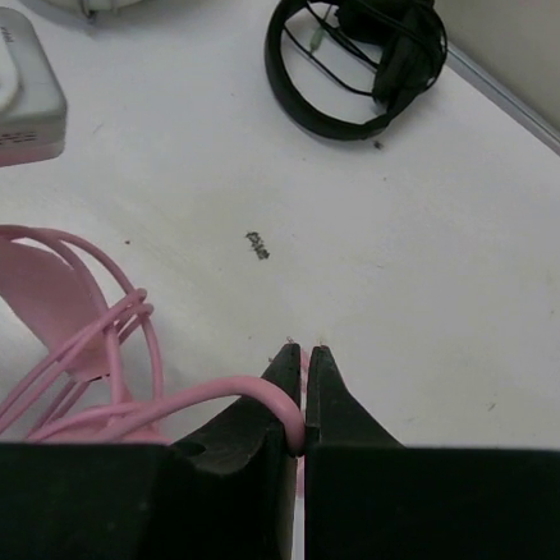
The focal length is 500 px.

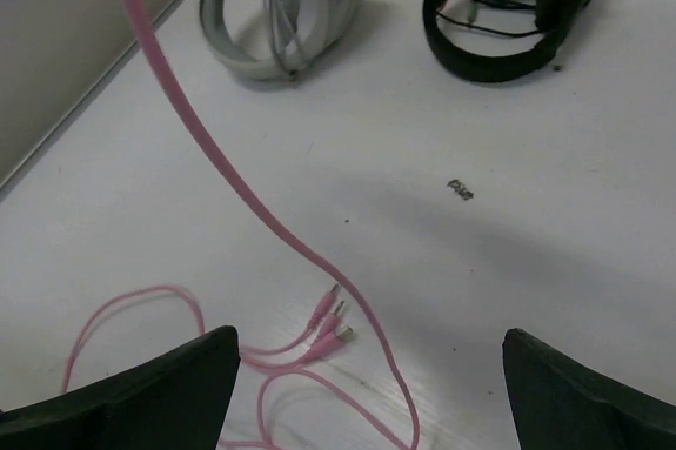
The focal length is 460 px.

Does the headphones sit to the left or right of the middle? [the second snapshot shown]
right
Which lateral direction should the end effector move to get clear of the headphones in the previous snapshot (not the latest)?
left
